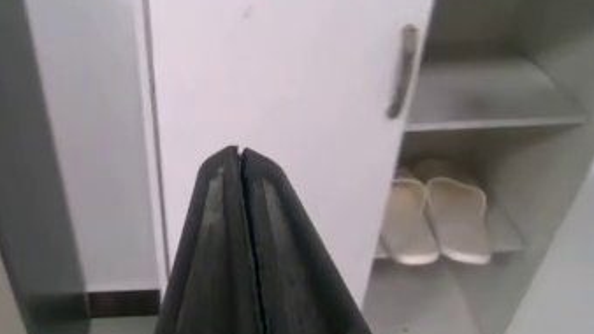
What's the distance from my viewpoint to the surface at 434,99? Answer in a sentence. The surface at 434,99 has a depth from the camera of 0.696 m.
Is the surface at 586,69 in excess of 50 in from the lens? No
